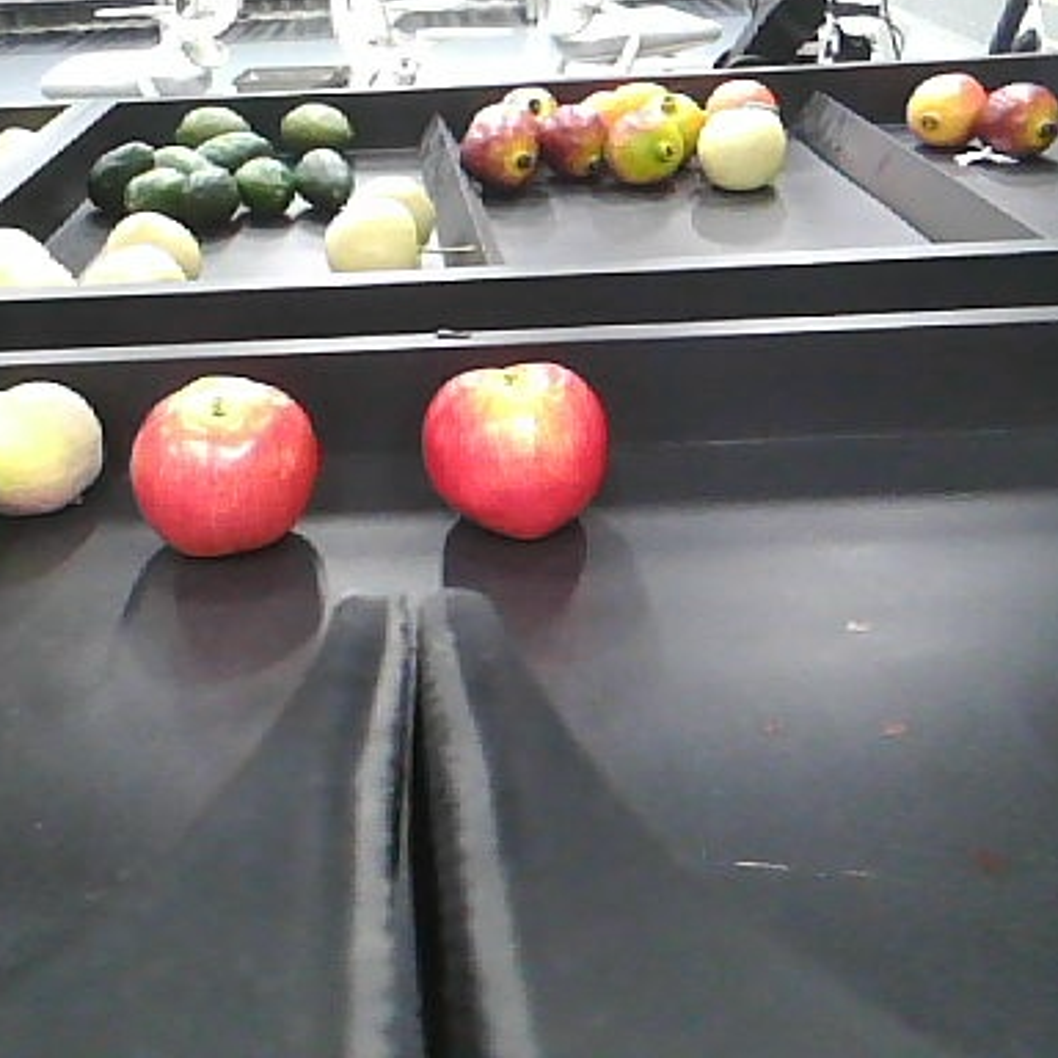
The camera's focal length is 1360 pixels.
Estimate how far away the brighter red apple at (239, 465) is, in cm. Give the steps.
Real size: about 9.7 cm
Endpoints: (130, 465), (318, 465)
Size in the image = 318 - 130 = 188 px
Distance = focal length * real size / size in the image = 1360 * 9.7 / 188 = 70.2 cm
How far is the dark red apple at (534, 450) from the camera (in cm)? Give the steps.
Real size: about 9.7 cm
Endpoints: (422, 450), (607, 450)
Size in the image = 607 - 422 = 185 px
Distance = focal length * real size / size in the image = 1360 * 9.7 / 185 = 71.3 cm
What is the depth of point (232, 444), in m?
0.692
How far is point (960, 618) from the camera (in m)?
0.632
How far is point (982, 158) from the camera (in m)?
1.375
